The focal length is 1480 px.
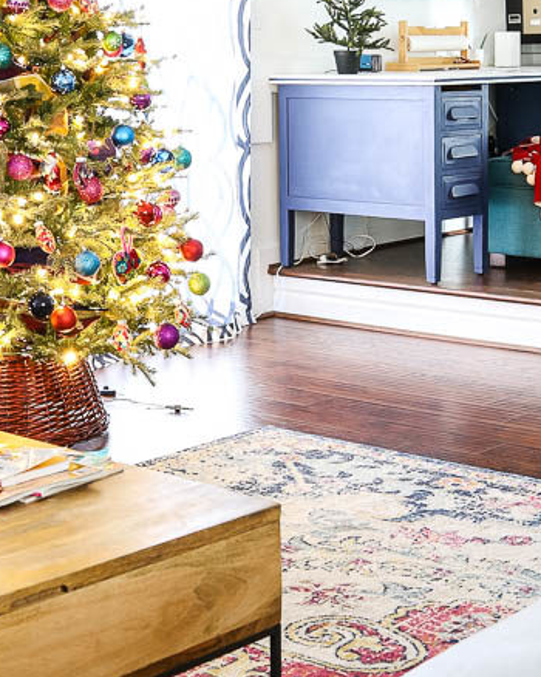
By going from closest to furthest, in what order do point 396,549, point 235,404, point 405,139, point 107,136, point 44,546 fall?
point 44,546, point 396,549, point 107,136, point 235,404, point 405,139

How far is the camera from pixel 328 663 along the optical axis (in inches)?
105

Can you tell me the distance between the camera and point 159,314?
3.91 m

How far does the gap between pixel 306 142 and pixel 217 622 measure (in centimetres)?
414

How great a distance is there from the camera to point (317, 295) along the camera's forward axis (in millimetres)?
6119

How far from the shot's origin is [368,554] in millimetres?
3260

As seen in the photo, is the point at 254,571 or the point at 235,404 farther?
the point at 235,404

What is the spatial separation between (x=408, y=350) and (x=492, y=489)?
1.77m

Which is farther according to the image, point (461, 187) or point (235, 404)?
point (461, 187)

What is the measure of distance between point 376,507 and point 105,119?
1.25 m

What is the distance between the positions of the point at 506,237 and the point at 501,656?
4.50 meters

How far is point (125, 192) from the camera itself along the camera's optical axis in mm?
3891

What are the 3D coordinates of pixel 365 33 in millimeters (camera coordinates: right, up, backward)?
(402, 1292, -6193)

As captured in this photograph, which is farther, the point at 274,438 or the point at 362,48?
the point at 362,48

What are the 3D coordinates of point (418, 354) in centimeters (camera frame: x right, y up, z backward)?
(54, -6, -538)

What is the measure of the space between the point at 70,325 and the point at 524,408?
5.00 ft

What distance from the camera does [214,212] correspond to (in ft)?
19.3

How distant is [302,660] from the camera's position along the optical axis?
268 centimetres

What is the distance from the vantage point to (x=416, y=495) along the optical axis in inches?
145

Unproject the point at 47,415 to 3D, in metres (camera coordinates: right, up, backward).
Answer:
(-0.59, -0.20, -3.90)

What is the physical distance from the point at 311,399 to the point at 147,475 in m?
2.27

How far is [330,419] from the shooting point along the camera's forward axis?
4.45 metres

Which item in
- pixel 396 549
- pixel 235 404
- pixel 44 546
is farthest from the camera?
pixel 235 404
